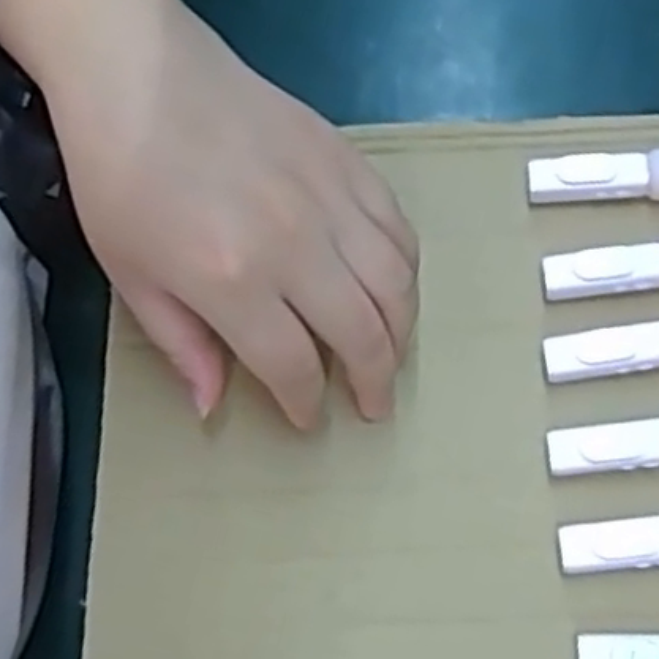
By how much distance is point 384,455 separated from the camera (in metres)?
0.37

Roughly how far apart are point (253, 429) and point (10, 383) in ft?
0.29

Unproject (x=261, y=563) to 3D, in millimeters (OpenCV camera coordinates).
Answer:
(-24, 84, 361)

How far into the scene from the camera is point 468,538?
1.161ft

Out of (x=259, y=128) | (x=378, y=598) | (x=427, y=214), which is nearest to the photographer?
(x=259, y=128)

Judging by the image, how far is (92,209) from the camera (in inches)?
12.87

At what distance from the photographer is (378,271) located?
0.33 meters

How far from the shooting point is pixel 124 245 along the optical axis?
323 millimetres

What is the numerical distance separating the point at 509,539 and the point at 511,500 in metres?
0.01

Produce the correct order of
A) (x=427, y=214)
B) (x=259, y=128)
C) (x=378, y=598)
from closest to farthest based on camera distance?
(x=259, y=128), (x=378, y=598), (x=427, y=214)

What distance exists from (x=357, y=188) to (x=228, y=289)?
5.9 cm

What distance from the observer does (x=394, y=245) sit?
33.6 centimetres

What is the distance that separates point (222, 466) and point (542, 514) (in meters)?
0.12

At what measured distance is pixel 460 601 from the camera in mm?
347

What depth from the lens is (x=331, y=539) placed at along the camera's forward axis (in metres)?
0.36

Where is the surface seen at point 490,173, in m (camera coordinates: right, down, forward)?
(0.065, -0.063, 0.399)

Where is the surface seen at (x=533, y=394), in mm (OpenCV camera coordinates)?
(76, 24, 368)

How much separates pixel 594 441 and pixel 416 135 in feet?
0.48

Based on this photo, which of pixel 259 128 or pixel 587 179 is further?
pixel 587 179

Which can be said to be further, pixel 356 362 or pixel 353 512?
pixel 353 512

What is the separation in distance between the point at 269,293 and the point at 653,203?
0.542ft

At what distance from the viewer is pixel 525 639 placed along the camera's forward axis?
33.8cm
